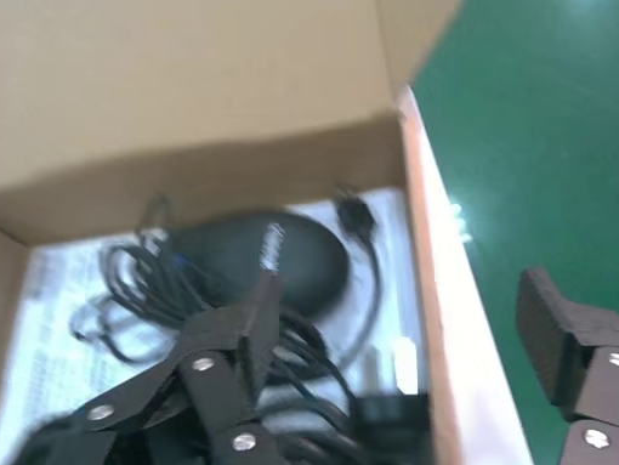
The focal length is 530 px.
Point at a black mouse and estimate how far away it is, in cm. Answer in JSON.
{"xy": [217, 244], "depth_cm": 25.1}
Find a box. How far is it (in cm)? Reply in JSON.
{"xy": [81, 91], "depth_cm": 27.1}
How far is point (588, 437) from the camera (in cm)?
8.6
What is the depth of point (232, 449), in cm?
8.5
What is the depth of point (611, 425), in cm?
8.9
